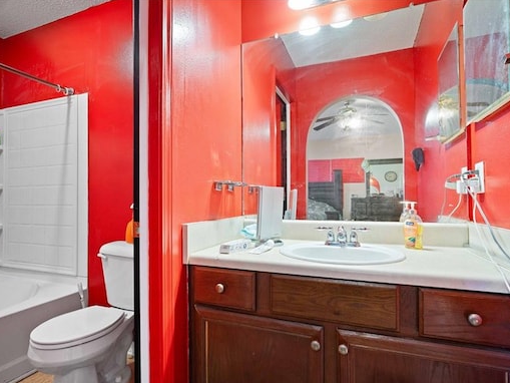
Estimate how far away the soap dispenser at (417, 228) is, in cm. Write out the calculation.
Opposite edges: (416, 209), (418, 249)
Real size ≈ 19.0 cm
Size in pixels = √((418 - 416)² + (249 - 209)²) = 40 px
Focal length ≈ 280 px
Distance = focal length · real size / size in pixels = 280 · 19.0 / 40 = 133.0 cm
